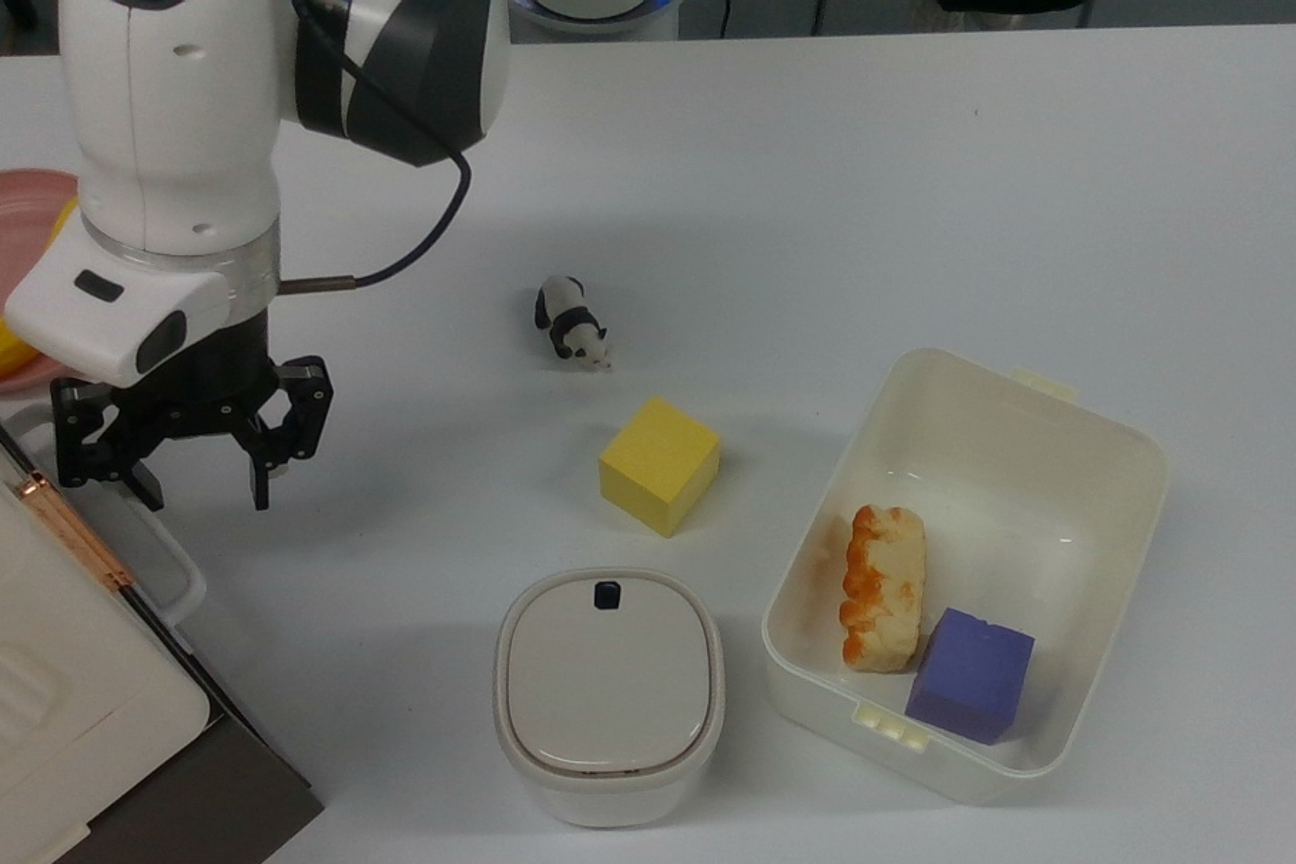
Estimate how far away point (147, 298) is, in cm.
56.3
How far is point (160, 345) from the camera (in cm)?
57.2
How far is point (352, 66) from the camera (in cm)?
57.5
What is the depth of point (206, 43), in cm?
49.4
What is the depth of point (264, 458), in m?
0.73
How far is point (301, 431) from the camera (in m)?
0.72
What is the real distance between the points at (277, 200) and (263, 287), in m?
0.04
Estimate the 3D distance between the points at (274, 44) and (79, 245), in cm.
13.2
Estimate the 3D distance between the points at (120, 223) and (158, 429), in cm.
15.3
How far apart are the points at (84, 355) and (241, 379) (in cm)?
10.3
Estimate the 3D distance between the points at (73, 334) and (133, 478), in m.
0.17
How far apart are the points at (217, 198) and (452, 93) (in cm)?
11.6
